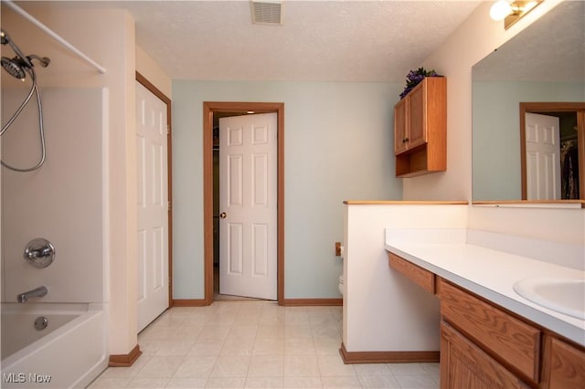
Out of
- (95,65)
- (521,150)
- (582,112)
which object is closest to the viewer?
(582,112)

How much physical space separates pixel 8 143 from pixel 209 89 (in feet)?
5.27

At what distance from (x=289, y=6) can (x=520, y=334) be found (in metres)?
1.94

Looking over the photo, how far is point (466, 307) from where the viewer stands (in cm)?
98

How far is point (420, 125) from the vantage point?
6.78ft

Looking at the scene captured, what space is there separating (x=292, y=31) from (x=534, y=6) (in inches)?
53.5

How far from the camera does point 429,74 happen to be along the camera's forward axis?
6.73 feet

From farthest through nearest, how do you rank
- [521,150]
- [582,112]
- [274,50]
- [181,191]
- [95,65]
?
[181,191], [274,50], [95,65], [521,150], [582,112]

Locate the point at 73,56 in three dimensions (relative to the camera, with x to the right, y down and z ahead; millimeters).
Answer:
(-1402, -887, 1715)

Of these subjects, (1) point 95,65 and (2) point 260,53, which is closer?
(1) point 95,65

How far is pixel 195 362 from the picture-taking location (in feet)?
5.81

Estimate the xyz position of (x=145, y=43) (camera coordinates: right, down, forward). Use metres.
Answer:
(-1.15, -1.18, 2.10)

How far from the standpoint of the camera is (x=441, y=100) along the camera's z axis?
2.00m

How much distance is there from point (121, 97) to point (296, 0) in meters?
1.27

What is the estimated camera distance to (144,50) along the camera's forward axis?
2203mm

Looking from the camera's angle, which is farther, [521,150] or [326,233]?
[326,233]

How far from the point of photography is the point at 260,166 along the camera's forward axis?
2.90 metres

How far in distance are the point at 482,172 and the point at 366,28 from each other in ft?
4.08

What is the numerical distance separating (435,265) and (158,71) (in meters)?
2.68

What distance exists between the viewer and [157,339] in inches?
81.7

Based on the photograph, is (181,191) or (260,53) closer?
(260,53)

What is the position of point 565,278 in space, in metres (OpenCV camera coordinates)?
(0.96, 0.30, 0.95)

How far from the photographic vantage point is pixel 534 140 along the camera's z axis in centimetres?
131
